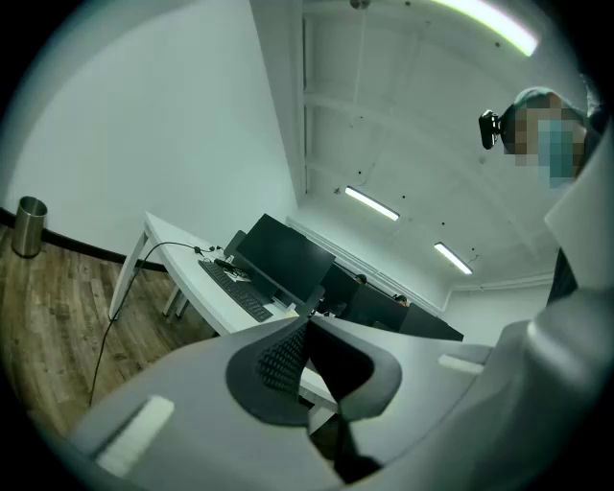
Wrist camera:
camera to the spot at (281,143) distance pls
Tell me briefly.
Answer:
7.0 feet, roughly.
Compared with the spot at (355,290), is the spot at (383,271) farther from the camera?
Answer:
Yes.
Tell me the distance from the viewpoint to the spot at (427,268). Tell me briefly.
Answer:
I'd estimate 10.5 feet.
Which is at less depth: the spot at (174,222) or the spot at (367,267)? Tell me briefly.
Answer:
It looks like the spot at (174,222) is nearer.
